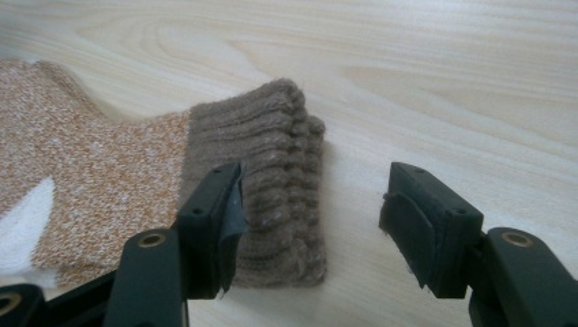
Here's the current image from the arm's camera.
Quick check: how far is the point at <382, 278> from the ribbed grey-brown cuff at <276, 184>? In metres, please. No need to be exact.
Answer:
approx. 0.07 m
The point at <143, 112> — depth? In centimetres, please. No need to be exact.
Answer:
approx. 20 cm
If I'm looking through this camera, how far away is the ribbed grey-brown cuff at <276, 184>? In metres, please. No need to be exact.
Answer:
approx. 0.12 m
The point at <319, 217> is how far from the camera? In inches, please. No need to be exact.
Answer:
approx. 6 in
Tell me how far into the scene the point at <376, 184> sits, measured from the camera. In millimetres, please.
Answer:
approx. 145 mm
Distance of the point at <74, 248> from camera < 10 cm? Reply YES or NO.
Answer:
NO
